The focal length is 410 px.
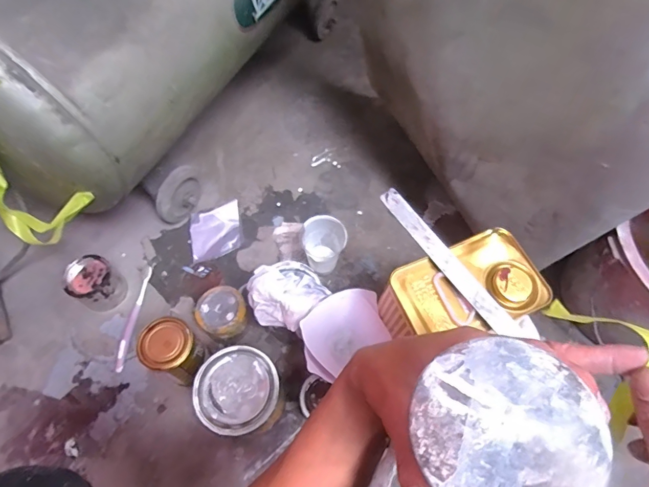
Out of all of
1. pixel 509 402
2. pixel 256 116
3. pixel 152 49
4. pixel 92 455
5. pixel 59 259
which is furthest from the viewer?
pixel 256 116

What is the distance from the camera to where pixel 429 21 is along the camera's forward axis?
0.51m

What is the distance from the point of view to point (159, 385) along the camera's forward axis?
640 millimetres

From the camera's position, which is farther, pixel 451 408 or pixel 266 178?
pixel 266 178

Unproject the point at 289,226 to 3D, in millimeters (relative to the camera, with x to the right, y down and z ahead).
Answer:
(-67, -33, 784)

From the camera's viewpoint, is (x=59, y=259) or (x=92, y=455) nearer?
(x=92, y=455)

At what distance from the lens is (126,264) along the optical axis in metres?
0.75

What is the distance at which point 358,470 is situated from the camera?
0.29 metres

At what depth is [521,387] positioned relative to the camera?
178mm

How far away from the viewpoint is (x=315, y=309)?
54.3 cm

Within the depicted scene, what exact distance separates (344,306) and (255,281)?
5.13 inches

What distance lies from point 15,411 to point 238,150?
0.59m

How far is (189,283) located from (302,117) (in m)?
0.46

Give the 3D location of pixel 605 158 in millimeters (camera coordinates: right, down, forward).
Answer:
(332, -100, 479)

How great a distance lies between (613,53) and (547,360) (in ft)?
1.32

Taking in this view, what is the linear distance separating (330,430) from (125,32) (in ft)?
1.53

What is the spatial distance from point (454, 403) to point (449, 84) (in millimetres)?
472

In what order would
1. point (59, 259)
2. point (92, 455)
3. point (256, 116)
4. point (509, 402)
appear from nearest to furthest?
point (509, 402) < point (92, 455) < point (59, 259) < point (256, 116)

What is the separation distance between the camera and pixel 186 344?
1.774ft

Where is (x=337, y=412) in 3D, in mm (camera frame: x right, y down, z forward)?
(9, 123, 296)

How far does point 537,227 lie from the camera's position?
0.58 metres

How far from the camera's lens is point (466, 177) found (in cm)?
62.4
